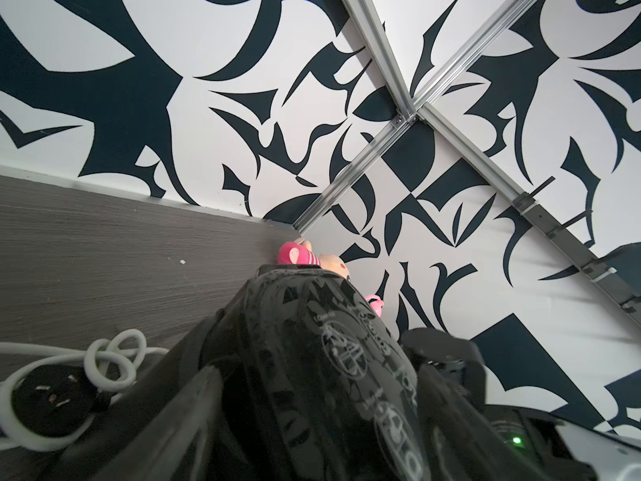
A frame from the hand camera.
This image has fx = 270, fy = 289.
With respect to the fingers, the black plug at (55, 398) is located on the left.
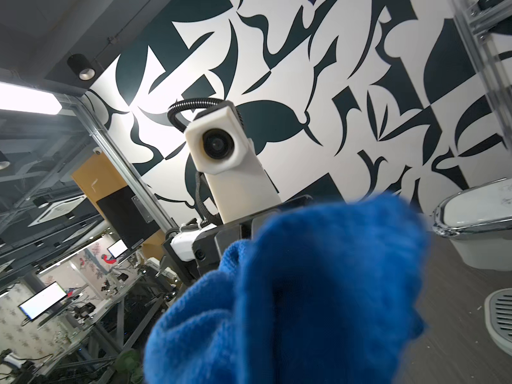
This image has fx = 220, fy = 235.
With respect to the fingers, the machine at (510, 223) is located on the right.
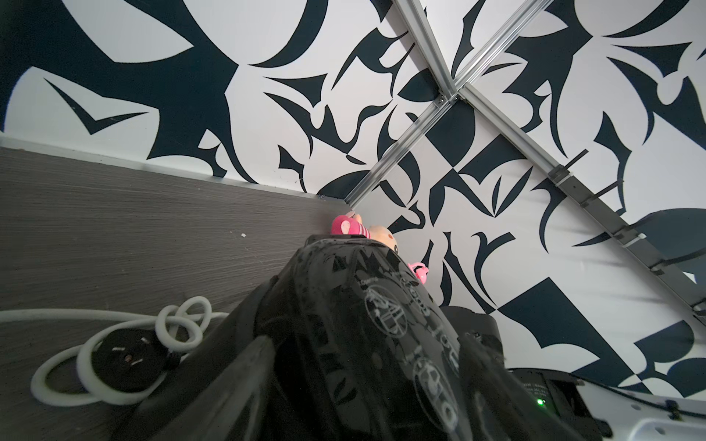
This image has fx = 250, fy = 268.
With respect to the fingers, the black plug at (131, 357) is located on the left.
